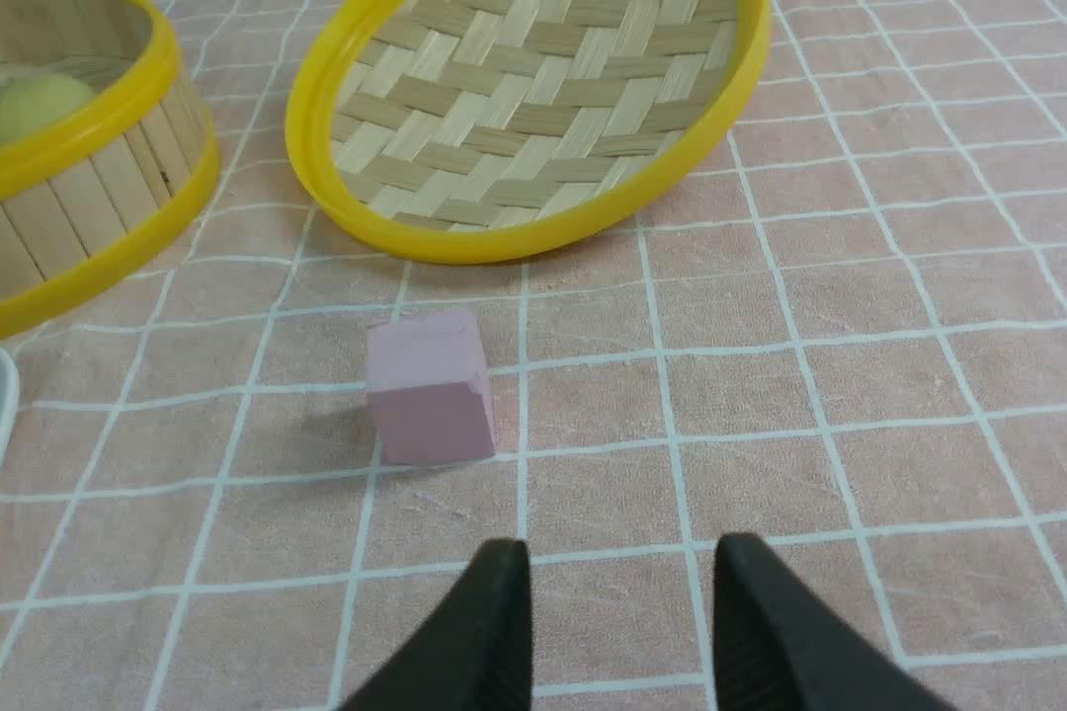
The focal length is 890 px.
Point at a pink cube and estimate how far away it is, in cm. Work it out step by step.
Location: (428, 361)
Opposite edges: (419, 318), (438, 463)
Size in the image = sqrt((438 - 419)^2 + (463 - 318)^2) = 146 px
Real size: about 4.6 cm
Depth = focal length * real size / size in the image = 890 * 4.6 / 146 = 28.0 cm
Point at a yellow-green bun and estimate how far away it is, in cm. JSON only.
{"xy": [41, 97], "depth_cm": 40.7}
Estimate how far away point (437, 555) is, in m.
0.26
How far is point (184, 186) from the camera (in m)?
0.40
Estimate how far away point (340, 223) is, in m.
0.38
